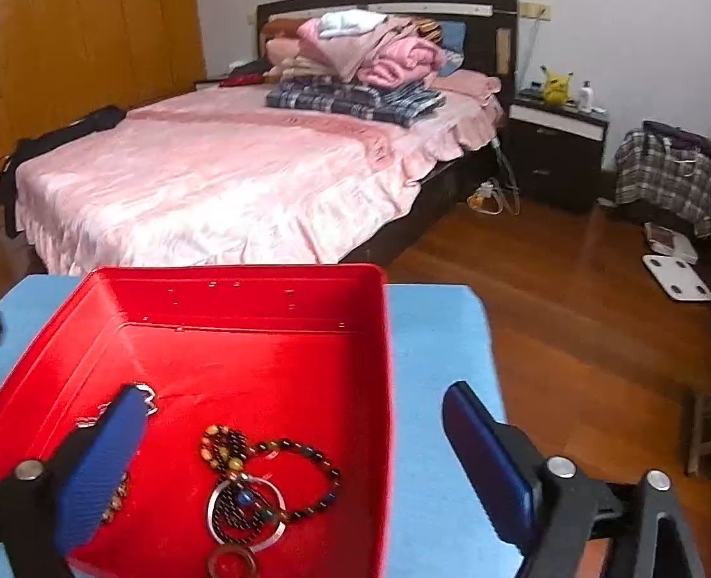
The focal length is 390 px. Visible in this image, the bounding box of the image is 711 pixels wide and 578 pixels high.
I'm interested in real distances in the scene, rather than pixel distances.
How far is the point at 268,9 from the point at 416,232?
2.269 meters

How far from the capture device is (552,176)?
1615 millimetres

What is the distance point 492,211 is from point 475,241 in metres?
0.300

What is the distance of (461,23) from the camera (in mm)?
1713

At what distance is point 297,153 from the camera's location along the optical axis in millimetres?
905

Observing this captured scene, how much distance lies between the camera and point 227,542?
0.582 ft

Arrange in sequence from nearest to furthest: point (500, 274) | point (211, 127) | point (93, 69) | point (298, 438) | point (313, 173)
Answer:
point (298, 438)
point (313, 173)
point (211, 127)
point (500, 274)
point (93, 69)

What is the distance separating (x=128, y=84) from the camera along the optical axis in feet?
8.380

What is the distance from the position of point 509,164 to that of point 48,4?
330.6 centimetres

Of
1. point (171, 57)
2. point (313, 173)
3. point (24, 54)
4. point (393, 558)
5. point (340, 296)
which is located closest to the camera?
point (393, 558)

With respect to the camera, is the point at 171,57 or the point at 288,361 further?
the point at 171,57

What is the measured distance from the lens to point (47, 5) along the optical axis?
1645mm

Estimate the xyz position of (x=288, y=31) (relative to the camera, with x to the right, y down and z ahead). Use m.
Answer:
(-0.265, -1.173, 1.500)

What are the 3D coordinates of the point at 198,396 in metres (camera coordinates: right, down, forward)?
(-0.114, 0.081, 0.267)

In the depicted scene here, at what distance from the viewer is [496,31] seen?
65.52 inches

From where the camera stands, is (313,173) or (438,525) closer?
(438,525)

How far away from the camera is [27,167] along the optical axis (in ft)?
3.498

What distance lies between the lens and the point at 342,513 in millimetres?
200

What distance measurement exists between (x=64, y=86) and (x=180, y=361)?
3.153 m

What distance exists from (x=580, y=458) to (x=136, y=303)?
895mm

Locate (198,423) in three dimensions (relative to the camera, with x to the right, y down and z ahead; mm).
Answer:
(-107, 95, 247)

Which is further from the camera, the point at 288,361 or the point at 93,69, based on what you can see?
the point at 93,69

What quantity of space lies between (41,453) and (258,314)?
209mm
